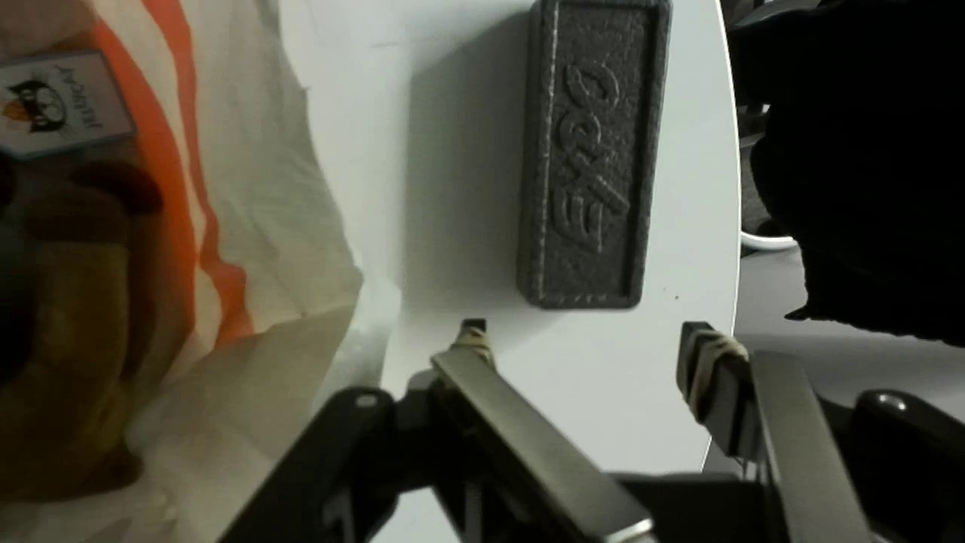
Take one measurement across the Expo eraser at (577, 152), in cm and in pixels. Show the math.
Physical size ≈ 5.4 cm
Opposite edges: (523, 148), (654, 158)
Size in the image = √((654 − 523)² + (158 − 148)²) = 131 px
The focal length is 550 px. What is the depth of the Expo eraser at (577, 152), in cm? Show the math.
Distance = focal length × physical size ÷ size in the image = 550 × 5.4 ÷ 131 = 22.7 cm
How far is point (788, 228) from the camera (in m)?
0.61
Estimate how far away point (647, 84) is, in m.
0.22
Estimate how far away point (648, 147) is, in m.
0.22
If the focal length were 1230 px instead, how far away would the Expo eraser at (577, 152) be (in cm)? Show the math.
Distance = focal length × physical size ÷ size in the image = 1230 × 5.4 ÷ 131 = 50.7 cm
